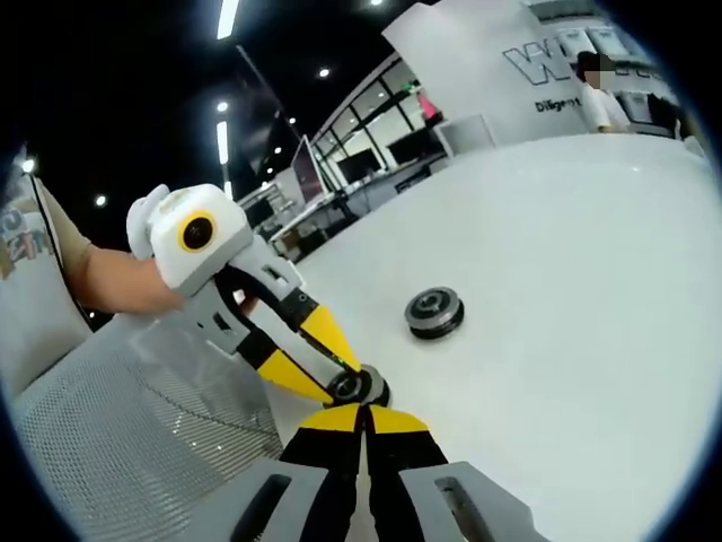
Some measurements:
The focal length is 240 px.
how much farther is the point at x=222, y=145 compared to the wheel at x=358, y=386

217.3 cm

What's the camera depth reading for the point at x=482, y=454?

8.0 cm

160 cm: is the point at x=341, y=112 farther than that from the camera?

yes

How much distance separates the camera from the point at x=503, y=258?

19.7 cm

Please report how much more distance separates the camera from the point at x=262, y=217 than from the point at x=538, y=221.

309.9 cm

